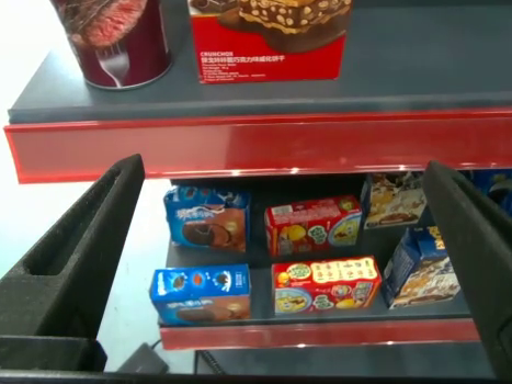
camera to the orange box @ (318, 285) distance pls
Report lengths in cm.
~49.5cm
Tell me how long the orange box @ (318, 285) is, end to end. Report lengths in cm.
~14.8cm
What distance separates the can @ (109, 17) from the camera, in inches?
~8.3in
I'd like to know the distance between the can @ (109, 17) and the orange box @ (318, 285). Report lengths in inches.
~16.0in
